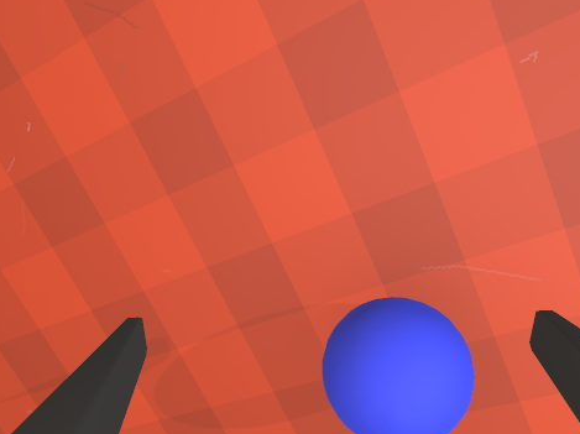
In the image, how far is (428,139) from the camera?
0.496ft

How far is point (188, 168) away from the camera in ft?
0.557

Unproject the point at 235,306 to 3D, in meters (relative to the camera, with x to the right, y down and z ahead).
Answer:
(-0.020, 0.032, 0.184)

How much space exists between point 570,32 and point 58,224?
0.173m

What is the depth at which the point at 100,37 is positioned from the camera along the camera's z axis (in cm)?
16.1

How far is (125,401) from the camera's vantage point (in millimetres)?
89

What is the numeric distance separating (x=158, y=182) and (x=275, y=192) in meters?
0.041

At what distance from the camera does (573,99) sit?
5.53 inches

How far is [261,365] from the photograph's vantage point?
190 mm

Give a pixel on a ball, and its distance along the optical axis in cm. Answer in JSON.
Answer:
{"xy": [398, 374], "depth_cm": 13.2}

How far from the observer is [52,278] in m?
0.197

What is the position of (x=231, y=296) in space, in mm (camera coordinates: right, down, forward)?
(-21, 28, 183)

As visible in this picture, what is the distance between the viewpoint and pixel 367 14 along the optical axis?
5.66 inches
